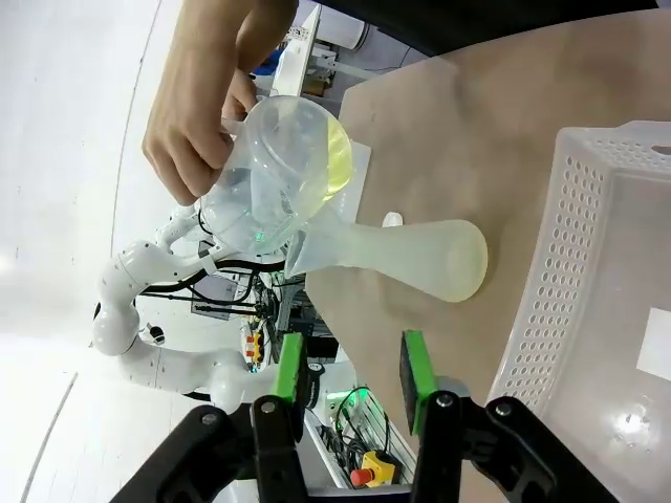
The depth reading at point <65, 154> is 3543 mm.
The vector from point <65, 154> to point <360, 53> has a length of 3505 mm.
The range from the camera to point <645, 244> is 238 mm.
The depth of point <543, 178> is 355 mm.
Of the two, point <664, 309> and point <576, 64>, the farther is point <576, 64>.
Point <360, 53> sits 3269 mm from the camera.
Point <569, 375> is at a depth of 293 mm.
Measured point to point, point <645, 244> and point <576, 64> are 206 mm apart.
